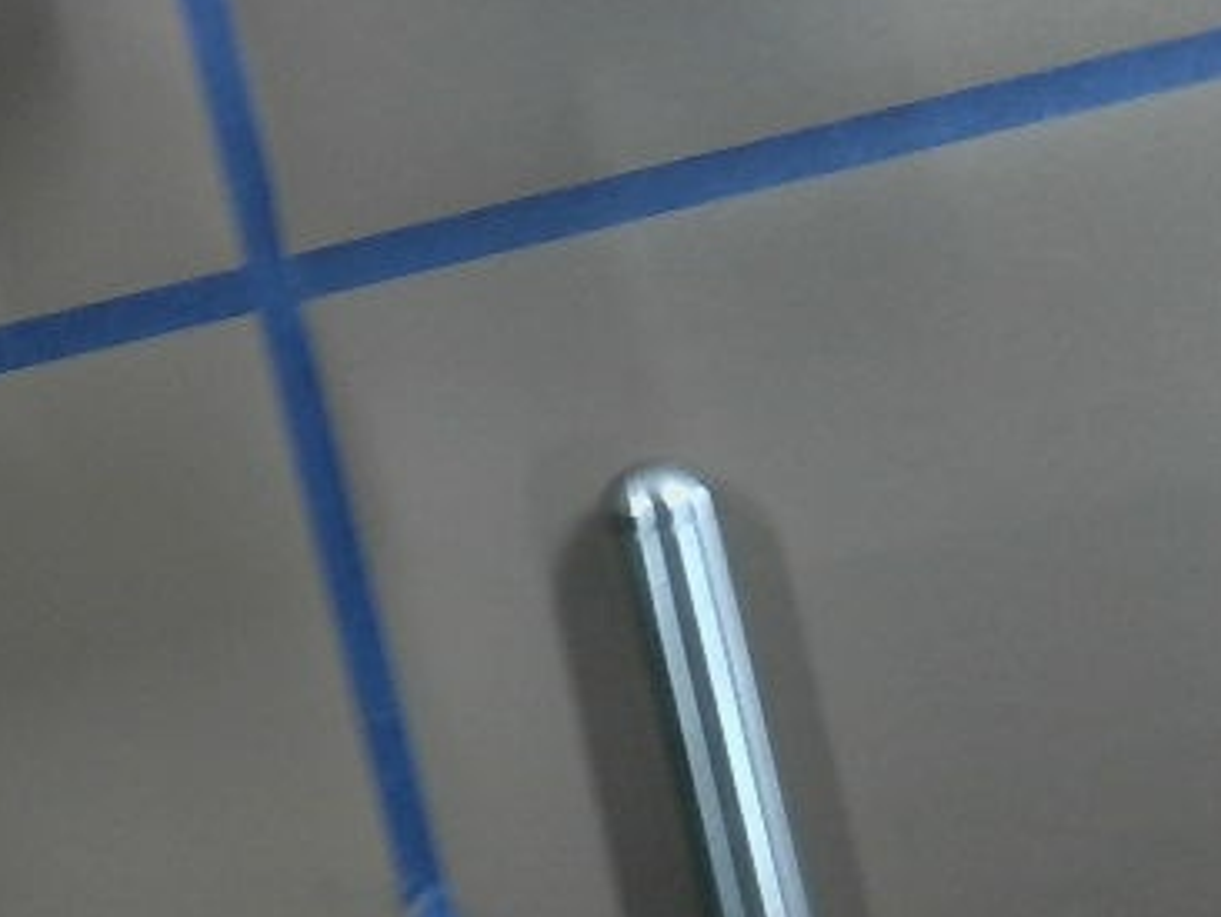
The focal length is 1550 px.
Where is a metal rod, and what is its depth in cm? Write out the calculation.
Pixel: (662, 501)
Edge pixels: (712, 879), (797, 859)
Apparent size = sqrt((797 - 712)^2 + (879 - 859)^2) = 87 px
Actual size ≈ 1.8 cm
Depth = focal length * actual size / apparent size = 1550 * 1.8 / 87 = 32.1 cm
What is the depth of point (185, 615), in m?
0.326
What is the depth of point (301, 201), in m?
0.320
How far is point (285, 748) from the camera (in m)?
0.326
